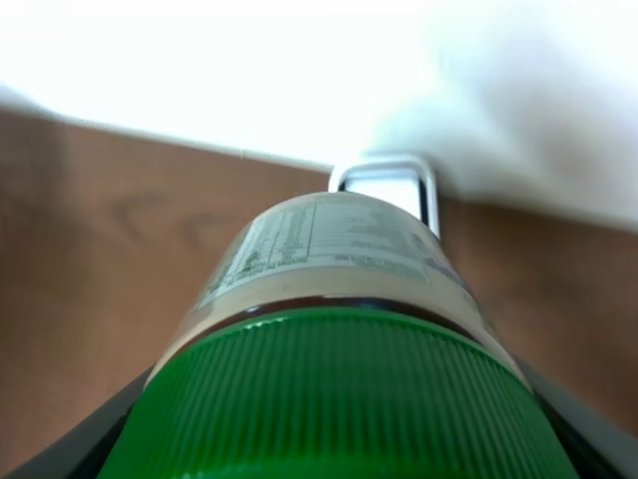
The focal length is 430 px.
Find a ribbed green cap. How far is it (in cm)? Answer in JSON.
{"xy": [342, 393], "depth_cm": 5.6}
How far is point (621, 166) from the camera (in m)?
0.340
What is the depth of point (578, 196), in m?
0.388
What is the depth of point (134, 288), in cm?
43.9
